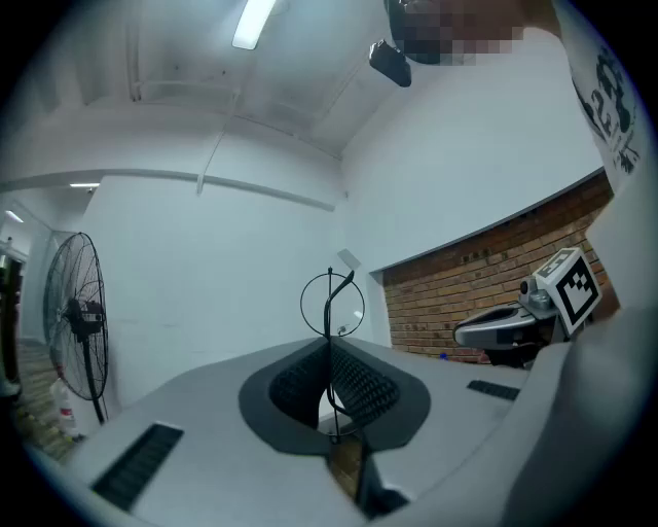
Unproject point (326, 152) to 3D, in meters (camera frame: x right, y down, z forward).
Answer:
(-0.036, -1.519, 1.876)

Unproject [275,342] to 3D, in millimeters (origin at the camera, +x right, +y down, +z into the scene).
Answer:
(-381, 559, 996)

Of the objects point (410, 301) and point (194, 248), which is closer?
point (194, 248)

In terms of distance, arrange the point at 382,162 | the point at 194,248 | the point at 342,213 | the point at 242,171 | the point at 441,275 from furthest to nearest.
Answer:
1. the point at 342,213
2. the point at 382,162
3. the point at 242,171
4. the point at 441,275
5. the point at 194,248

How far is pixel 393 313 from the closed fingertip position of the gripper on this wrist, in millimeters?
1416

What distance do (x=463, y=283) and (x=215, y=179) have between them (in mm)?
2059

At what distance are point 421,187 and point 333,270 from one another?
3.359 feet

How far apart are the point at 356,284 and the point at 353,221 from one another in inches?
26.90

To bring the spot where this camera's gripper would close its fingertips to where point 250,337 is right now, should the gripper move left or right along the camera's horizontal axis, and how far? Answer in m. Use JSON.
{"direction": "left", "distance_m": 0.537}

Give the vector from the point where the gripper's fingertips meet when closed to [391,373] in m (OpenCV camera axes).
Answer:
(0.019, -0.006, -0.054)

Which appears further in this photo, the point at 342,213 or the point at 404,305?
the point at 342,213

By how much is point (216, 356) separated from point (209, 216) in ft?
3.254

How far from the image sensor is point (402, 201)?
46.65 inches

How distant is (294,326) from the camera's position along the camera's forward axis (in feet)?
3.608

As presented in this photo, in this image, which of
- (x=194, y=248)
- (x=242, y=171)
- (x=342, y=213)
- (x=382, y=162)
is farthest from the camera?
(x=342, y=213)

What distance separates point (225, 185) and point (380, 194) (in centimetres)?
140.8

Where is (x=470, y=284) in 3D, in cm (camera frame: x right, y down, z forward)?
(94.3, 14.3, 82.3)

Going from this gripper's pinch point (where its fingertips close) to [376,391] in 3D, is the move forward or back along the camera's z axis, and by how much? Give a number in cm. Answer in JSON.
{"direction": "back", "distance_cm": 5.4}

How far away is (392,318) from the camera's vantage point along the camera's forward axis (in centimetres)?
133.9

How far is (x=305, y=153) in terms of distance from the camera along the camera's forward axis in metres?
1.658

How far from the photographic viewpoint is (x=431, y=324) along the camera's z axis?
1.021 meters

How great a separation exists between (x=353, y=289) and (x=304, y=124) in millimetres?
2163

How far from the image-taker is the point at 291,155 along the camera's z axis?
1.521 metres

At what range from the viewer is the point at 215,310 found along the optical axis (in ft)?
2.818

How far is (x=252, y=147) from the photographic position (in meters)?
1.287

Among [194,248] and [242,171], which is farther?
[242,171]

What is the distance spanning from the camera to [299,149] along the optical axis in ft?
5.319
